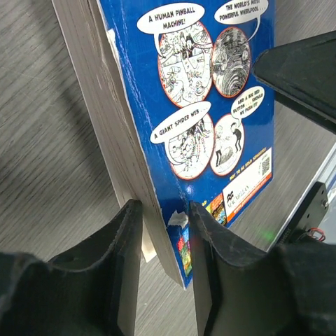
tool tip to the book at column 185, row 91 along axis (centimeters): 3
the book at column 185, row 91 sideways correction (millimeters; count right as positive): 10
